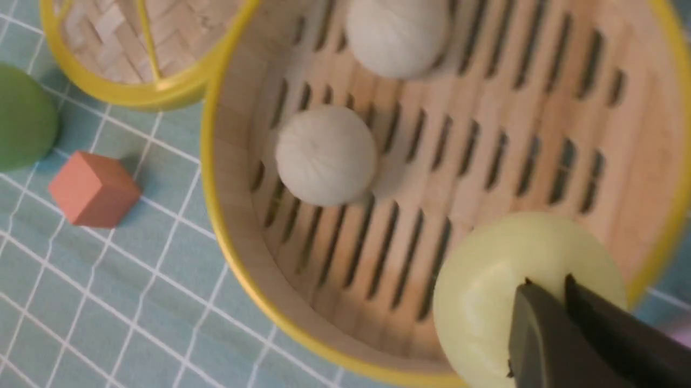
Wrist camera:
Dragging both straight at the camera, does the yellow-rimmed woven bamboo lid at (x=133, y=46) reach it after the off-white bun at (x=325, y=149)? Yes.
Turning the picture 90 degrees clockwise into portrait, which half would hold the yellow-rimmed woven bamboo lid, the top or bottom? Top.
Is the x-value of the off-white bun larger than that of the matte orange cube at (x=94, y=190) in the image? Yes.
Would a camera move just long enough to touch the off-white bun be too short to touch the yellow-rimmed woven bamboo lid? Yes.
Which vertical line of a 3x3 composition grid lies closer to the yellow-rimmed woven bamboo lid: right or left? Left.
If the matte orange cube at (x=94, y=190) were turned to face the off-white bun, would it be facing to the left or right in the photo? Right.
